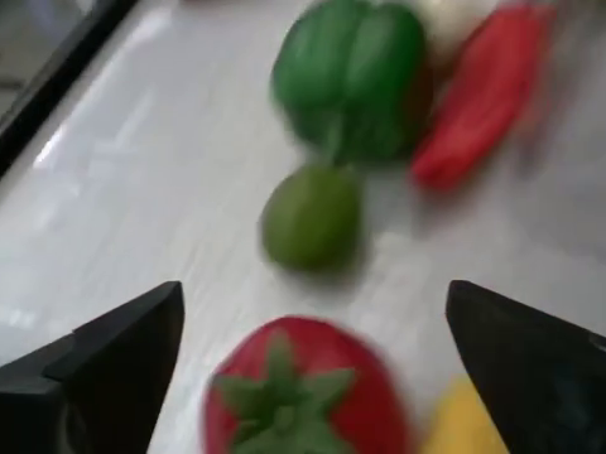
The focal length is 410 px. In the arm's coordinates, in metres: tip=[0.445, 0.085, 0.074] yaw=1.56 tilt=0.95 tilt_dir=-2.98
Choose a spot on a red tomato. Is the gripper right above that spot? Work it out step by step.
Red tomato: at (293, 394)
Where the gripper would land: (329, 333)
Error right in the picture ≈ -0.011 m
Error up in the picture ≈ -0.018 m
Picture right, in the arm's axes = (cos(yaw), sin(yaw)) = (cos(1.56), sin(1.56)) = (0.011, 1.000)
Picture up, in the arm's axes = (-sin(yaw), cos(yaw)) = (-1.000, 0.011)
Move = error right × picture right + error up × picture up = -0.011 × (0.011, 1.000) + (-0.018) × (-1.000, 0.011) = (0.018, -0.011) m
Goal = tip + move = (0.445, 0.085) + (0.018, -0.011) = (0.463, 0.074) m
Length of the move = √(0.018² + (-0.011)²) = 0.021 m
Lined up (within 0.02 m)? 0.021 ≥ 0.02, so no
